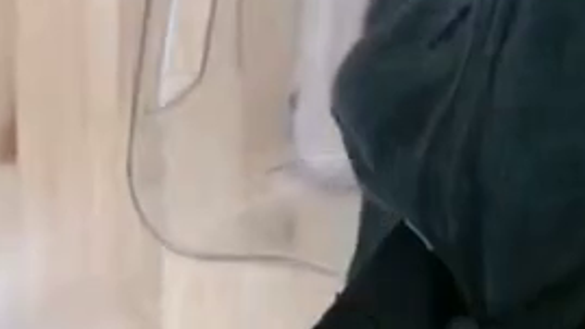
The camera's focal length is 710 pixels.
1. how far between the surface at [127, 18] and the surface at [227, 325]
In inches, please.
6.8in
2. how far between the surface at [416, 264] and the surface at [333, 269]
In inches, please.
10.8in
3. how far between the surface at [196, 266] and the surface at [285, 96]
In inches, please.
4.1in
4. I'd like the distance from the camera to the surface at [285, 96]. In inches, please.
13.9in
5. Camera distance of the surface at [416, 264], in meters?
0.083m
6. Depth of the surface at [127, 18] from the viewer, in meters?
0.386m
